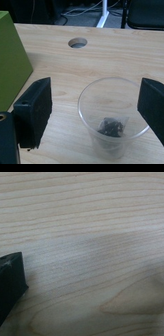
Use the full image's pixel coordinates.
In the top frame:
the wooden table at (x=126, y=58) camera depth = 32.8 centimetres
dist the wooden table at (x=126, y=58) to the spot at (x=95, y=123) = 21.3 centimetres
distance from camera to the spot at (x=9, y=91) = 25.6 centimetres
farther from viewpoint the spot at (x=28, y=105) vs the spot at (x=10, y=18) = the spot at (x=10, y=18)
the spot at (x=147, y=59) range from camera = 31.8 centimetres
